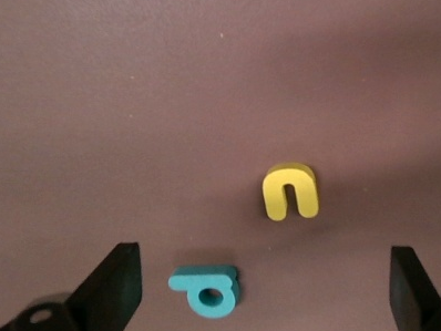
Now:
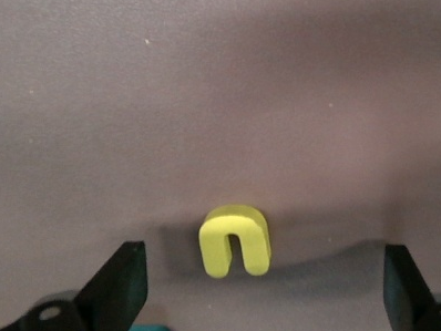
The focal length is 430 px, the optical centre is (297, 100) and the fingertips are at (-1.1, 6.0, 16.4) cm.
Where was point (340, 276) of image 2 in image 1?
[376, 219]
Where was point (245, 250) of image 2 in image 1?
[299, 197]
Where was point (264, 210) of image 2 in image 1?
[313, 166]
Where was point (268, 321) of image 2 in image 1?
[318, 257]
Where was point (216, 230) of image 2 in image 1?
[276, 181]
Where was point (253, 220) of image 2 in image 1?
[305, 173]
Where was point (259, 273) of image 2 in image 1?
[311, 216]
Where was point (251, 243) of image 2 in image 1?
[303, 192]
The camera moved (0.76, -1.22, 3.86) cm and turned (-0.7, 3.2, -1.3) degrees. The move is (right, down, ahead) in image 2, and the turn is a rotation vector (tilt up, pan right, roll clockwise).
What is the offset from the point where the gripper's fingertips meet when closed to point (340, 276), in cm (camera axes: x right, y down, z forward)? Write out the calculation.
In image 1: (376, 219)
Lens distortion: small
Without the rotation = (376, 219) rotated by (0.7, -3.2, 1.3) degrees = (349, 214)
Parallax in y = 214 - 276 = -62 px
Pixels from centre = 214 - 100 = 114 px
Depth = (focal length * move down - pixels from centre * move ahead) / parallax = (430 * (-1.22) - 114 * 3.86) / (-62) = (-524.6 - 440.04) / (-62) = -964.64 / (-62) = 15.6 cm
Right of the camera = (x - centre x) * depth / focal length = (340 - 297) * 15.6 / 430 = 1.6 cm
Down from the camera = (y - centre y) * depth / focal length = (276 - 100) * 15.6 / 430 = 6.4 cm
Offset = (right, down, depth) - fingertips = (1.6, 6.4, 15.6) - (-1.1, 6.0, 16.4) = (2.7, 0.4, -0.8) cm
Would the fingertips close on that exact spot? maybe
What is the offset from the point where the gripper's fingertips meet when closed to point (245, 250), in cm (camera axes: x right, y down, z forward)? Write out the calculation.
In image 1: (299, 197)
Lens distortion: small
Without the rotation = (299, 197) rotated by (0.7, -3.2, 1.3) degrees = (273, 191)
Parallax in y = 191 - 250 = -59 px
Pixels from centre = 191 - 100 = 91 px
Depth = (focal length * move down - pixels from centre * move ahead) / parallax = (430 * (-1.22) - 91 * 3.86) / (-59) = (-524.6 - 351.26) / (-59) = -875.86 / (-59) = 14.8 cm
Right of the camera = (x - centre x) * depth / focal length = (245 - 297) * 14.8 / 430 = -1.8 cm
Down from the camera = (y - centre y) * depth / focal length = (250 - 100) * 14.8 / 430 = 5.2 cm
Offset = (right, down, depth) - fingertips = (-1.8, 5.2, 14.8) - (-1.1, 6.0, 16.4) = (-0.7, -0.8, -1.6) cm
Would the fingertips close on that exact spot? yes
